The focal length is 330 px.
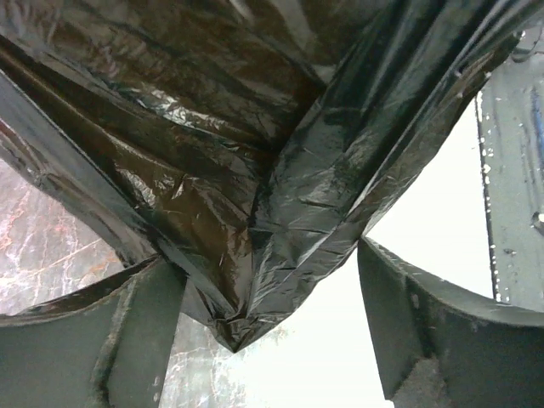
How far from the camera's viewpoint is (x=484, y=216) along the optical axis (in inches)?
11.40

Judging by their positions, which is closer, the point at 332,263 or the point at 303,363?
the point at 332,263

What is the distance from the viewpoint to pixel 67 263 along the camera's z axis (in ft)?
0.804

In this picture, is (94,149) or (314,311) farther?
(314,311)

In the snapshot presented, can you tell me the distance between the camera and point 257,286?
5.13 inches

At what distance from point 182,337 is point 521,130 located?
0.361m

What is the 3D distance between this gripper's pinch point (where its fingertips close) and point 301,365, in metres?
0.130

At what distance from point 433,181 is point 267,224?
0.798 ft

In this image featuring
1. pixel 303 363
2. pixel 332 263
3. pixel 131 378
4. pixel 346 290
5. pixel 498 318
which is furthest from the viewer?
pixel 346 290

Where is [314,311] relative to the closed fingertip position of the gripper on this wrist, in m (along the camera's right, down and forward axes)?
(0.030, 0.060, 0.100)

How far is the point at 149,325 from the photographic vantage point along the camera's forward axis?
0.102 metres

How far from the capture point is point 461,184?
0.299 m

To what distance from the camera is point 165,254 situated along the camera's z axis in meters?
0.113

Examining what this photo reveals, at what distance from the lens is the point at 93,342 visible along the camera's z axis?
7.1cm

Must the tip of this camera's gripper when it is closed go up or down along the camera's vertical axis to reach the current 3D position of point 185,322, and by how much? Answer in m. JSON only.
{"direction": "down", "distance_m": 0.065}

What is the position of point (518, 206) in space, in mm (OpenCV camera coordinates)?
(216, 1, 295)

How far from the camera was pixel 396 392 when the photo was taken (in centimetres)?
10.2

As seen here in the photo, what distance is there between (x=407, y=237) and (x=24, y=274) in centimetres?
29.6

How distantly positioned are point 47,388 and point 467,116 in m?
0.371

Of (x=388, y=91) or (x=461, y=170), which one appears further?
(x=461, y=170)

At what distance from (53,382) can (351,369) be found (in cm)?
21.8

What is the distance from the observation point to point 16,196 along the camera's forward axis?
0.848 ft

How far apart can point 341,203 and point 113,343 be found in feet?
0.226

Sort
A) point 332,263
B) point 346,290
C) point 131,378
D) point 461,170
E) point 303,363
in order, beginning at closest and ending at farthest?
1. point 131,378
2. point 332,263
3. point 303,363
4. point 346,290
5. point 461,170

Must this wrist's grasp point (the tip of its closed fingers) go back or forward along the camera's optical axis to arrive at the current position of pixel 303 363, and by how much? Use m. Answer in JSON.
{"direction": "forward", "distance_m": 0.087}

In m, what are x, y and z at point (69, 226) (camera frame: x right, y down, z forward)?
(-0.160, 0.017, 0.254)

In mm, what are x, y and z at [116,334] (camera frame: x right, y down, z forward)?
(-39, 32, 81)
